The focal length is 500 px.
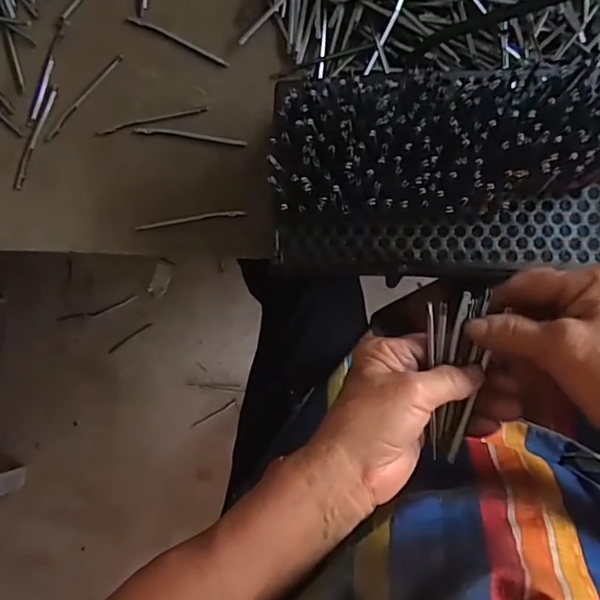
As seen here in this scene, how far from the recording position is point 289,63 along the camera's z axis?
0.456 m

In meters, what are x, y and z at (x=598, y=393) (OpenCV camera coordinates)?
(0.158, 0.050, 0.266)

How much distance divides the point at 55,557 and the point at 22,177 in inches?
32.24

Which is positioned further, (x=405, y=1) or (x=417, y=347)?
(x=405, y=1)

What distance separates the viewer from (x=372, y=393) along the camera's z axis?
288mm

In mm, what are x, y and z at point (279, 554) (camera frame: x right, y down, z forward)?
(-11, 141, 277)

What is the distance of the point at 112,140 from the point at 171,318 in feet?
1.815

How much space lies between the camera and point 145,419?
3.304 feet

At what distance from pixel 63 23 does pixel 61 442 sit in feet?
2.627

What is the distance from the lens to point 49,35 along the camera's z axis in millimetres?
484

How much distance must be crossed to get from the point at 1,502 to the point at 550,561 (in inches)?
41.10

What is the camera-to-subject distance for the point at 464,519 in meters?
0.282

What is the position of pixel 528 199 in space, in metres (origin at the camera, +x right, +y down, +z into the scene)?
(0.161, -0.071, 0.353)

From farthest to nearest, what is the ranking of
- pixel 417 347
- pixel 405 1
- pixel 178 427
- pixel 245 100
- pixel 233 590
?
pixel 178 427 → pixel 245 100 → pixel 405 1 → pixel 417 347 → pixel 233 590

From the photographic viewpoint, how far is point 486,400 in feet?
1.049

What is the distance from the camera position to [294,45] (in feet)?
1.495

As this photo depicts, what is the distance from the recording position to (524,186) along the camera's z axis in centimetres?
35.3

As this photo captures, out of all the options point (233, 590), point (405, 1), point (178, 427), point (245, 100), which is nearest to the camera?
point (233, 590)

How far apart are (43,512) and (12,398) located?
0.243m

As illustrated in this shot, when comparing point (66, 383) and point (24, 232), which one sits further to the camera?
point (66, 383)

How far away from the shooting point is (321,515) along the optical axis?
280mm

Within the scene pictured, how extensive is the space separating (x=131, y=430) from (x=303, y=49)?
815 mm

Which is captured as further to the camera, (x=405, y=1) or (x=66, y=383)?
(x=66, y=383)
